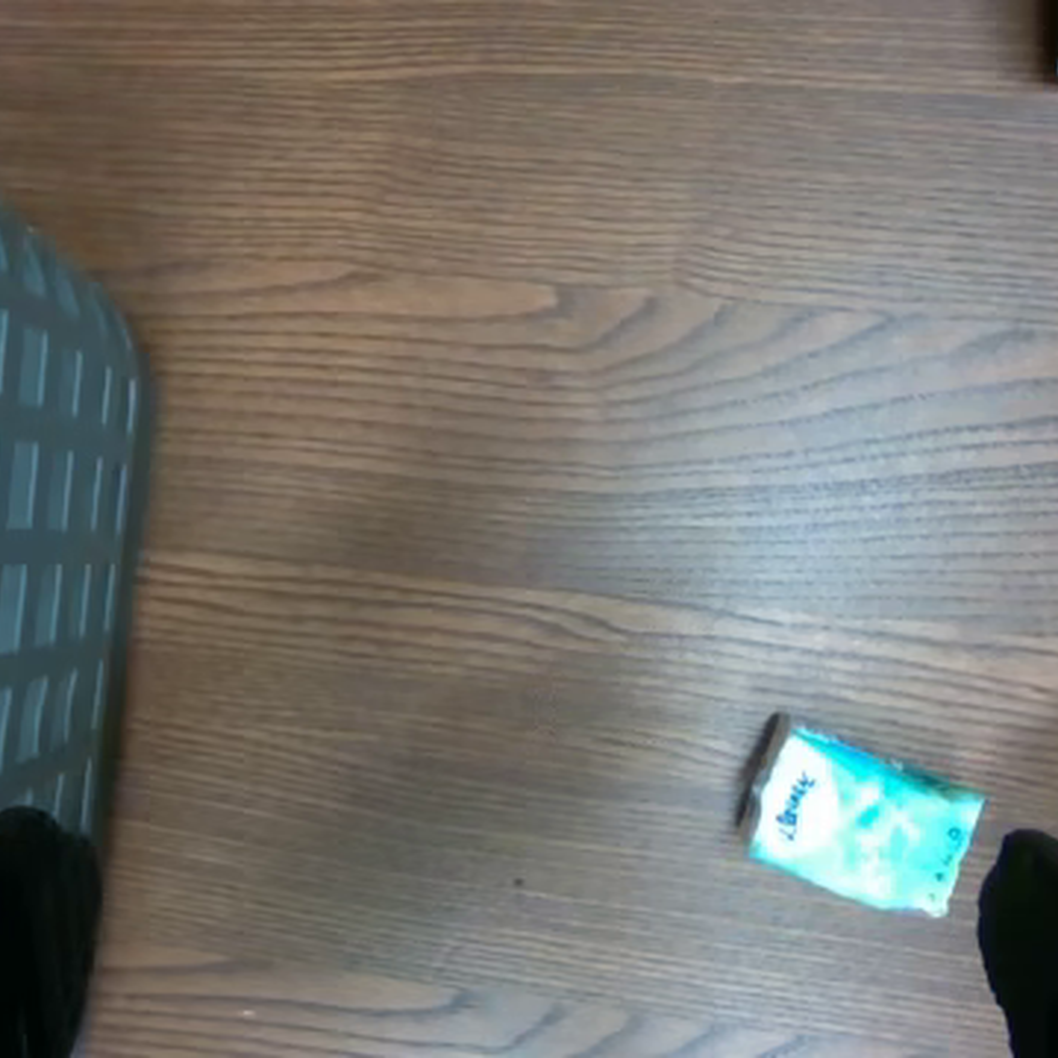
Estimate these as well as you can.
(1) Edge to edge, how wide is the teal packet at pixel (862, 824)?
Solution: I'd estimate 4.9 centimeters.
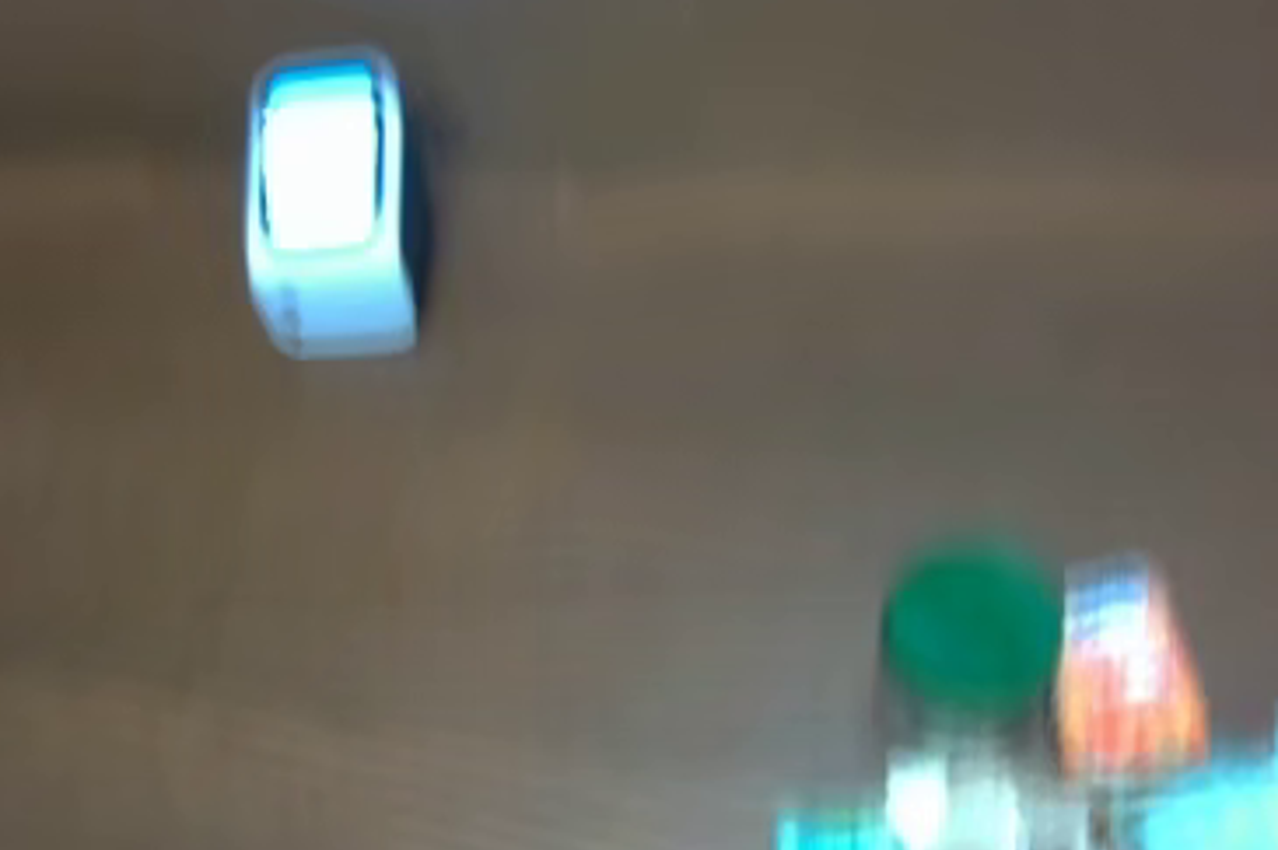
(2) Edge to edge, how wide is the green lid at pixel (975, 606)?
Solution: I'd estimate 6.3 centimeters.
